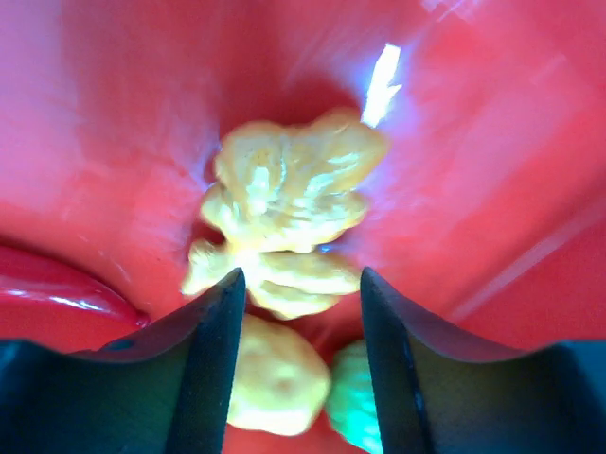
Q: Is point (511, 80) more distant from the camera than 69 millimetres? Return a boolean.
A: True
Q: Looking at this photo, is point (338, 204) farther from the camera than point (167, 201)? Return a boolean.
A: False
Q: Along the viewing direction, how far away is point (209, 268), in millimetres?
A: 192
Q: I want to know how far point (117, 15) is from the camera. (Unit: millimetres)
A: 137
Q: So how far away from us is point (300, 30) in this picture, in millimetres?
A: 147
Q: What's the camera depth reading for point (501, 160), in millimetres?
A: 196
